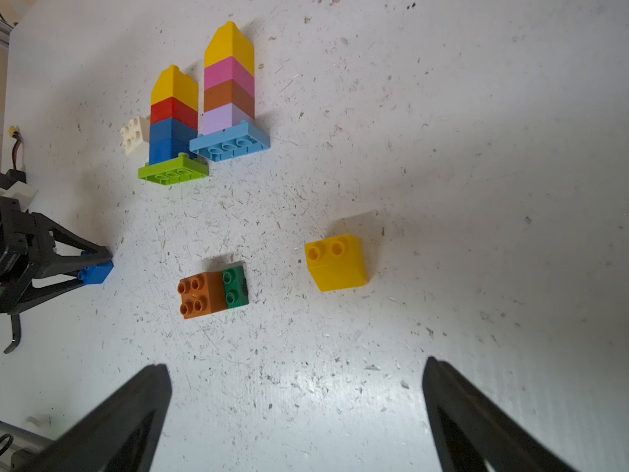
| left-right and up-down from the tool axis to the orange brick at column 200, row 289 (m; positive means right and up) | [-0.075, -0.048] |
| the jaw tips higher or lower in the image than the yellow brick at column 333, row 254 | lower |
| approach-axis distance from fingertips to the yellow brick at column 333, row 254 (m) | 0.082 |
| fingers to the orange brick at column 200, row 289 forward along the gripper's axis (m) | 0.110 |
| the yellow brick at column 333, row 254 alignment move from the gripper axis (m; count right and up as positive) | [0.026, 0.000] |
